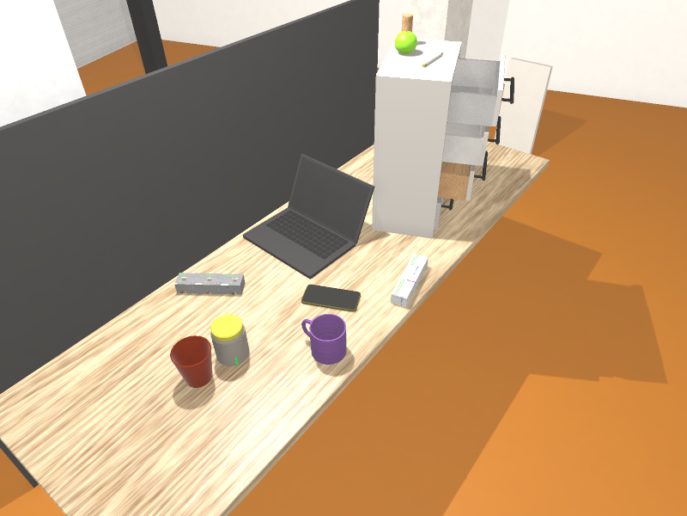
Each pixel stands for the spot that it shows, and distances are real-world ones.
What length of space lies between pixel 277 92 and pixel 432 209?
0.729 m

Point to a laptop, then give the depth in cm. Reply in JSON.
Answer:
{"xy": [315, 218], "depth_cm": 169.0}

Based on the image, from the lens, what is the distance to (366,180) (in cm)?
190.7

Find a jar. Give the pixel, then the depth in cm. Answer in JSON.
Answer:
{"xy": [229, 340], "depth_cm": 120.1}

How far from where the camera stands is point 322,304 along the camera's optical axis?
1407 millimetres

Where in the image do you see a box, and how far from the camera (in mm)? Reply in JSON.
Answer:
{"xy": [209, 283], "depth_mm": 1438}

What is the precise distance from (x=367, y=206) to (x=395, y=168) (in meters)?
0.145

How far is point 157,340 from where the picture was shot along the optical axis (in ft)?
4.355

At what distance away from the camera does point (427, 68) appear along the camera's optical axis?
1384 millimetres

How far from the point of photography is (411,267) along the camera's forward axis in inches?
58.20

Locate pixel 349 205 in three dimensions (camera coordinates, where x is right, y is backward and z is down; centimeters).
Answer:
(1.7, -160.1, -16.4)

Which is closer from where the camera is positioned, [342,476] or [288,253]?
[288,253]

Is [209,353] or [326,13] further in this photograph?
[326,13]

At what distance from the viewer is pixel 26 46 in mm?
1633

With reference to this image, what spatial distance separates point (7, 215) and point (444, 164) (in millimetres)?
1256

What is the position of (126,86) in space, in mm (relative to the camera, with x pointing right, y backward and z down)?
(-580, -1381, -458)

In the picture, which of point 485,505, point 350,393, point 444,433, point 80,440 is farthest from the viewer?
point 350,393

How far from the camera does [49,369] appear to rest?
126.3cm

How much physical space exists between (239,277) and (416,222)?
22.46 inches

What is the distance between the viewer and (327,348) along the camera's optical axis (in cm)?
122.3
